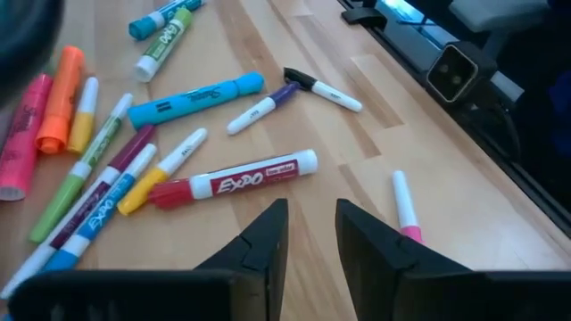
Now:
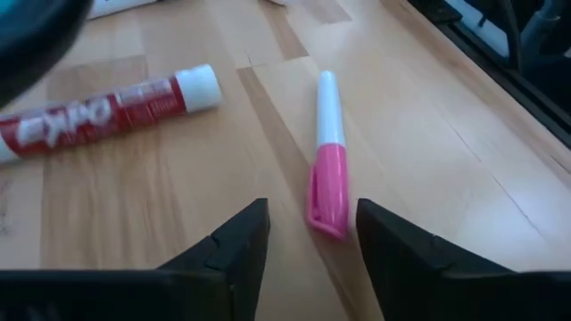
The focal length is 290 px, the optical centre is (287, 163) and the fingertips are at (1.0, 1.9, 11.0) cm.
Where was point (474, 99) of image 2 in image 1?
[493, 189]
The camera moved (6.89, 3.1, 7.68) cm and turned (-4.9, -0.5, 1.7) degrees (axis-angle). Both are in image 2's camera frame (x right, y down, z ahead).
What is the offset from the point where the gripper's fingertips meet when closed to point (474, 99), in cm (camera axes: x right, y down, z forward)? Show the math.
Match in image 1: (493, 189)
Lens distortion: small
Without the rotation = (493, 189) rotated by (4.9, 0.5, -1.7) degrees = (496, 158)
Shift in y = 158 - 99 = 59 px
Pixels from centre = 158 - 163 = -5 px
Depth = (focal length * move down - pixels from centre * move ahead) / shift = (290 * 3.1 - (-5) * 7.68) / 59 = (899 - (-38.4)) / 59 = 937.4 / 59 = 15.9 cm
Right of the camera ~ 10.4 cm
Down from the camera ~ -3.6 cm
Offset = (right, down, depth) - fingertips = (10.4, -3.6, 15.9) - (1.0, 1.9, 11.0) = (9.4, -5.5, 4.9) cm
Between the fingers? no
